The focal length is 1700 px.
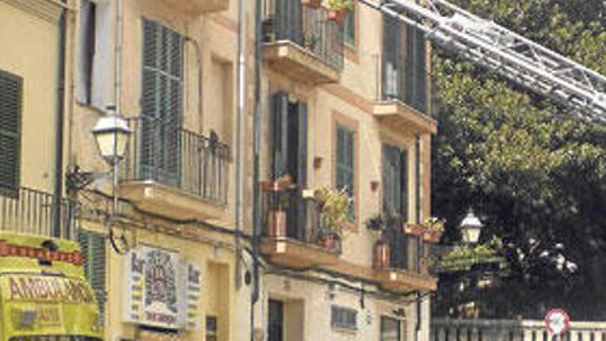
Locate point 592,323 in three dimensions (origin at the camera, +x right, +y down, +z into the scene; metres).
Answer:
(7.24, 3.82, 42.43)

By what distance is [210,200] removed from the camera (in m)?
25.1

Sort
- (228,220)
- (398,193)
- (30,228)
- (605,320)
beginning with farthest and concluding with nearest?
(605,320) > (398,193) > (228,220) > (30,228)

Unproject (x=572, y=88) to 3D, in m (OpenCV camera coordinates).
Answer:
(4.22, -1.28, 26.54)

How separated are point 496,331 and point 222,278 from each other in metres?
16.6

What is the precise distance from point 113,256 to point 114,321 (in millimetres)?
904

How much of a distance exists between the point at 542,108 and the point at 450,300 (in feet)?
25.9

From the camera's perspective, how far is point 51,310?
10611 millimetres

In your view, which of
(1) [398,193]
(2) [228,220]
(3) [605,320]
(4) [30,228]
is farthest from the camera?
(3) [605,320]

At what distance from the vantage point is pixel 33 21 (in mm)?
22116

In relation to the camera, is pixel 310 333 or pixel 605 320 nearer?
pixel 310 333

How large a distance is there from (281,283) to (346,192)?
118 inches

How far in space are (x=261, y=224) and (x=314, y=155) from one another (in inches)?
91.4

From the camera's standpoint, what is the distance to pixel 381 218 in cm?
3220

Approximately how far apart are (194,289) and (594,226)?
74.1 ft

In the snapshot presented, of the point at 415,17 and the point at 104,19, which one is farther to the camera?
the point at 415,17

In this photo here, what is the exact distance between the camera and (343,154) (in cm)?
3080

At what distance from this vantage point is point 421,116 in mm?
33429

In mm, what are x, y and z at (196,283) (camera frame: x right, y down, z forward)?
(-1613, 1712, 25696)

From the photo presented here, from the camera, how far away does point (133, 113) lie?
24.1 meters

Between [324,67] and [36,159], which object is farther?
[324,67]

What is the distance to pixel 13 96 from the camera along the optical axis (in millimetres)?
21655

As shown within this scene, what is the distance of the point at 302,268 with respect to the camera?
94.7 feet
